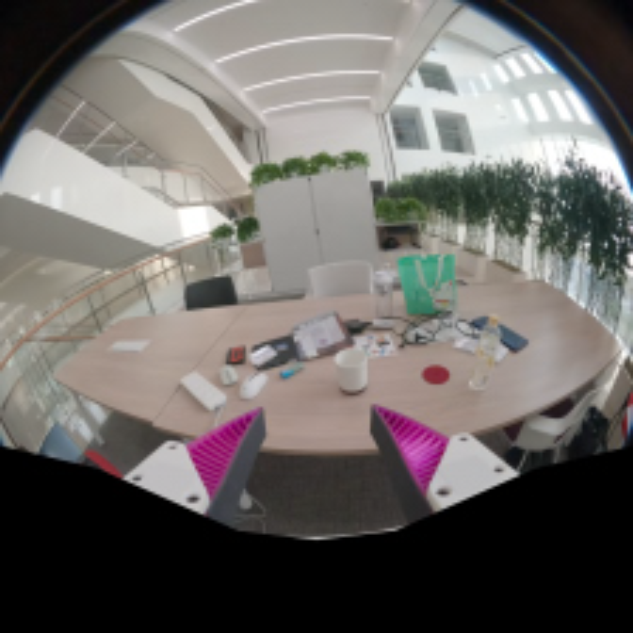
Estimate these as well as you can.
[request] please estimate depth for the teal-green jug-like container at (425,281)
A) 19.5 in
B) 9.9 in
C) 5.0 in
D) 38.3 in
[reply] D)
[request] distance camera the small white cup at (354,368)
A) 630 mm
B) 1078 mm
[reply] A)
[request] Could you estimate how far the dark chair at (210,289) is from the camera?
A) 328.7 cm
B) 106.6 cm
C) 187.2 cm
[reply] C)
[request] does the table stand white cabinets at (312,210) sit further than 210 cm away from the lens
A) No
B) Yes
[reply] B)
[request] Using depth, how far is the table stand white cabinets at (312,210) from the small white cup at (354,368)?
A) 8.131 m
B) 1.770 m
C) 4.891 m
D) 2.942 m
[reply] D)
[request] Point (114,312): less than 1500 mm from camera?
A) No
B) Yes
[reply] A)
